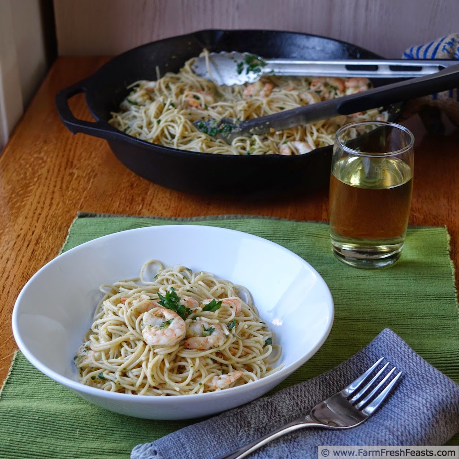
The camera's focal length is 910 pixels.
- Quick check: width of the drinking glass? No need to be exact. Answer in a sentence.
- I'd say 0.07 meters.
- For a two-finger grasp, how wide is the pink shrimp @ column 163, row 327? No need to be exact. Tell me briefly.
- roughly 0.03 meters
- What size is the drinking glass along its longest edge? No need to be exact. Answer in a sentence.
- I'd say 0.13 meters.
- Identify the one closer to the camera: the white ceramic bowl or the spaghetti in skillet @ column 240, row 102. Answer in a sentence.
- The white ceramic bowl is closer.
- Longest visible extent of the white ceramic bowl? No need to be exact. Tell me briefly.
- around 0.25 meters
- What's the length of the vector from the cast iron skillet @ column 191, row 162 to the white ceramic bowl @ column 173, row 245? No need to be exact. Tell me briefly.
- Looks like 0.10 meters.
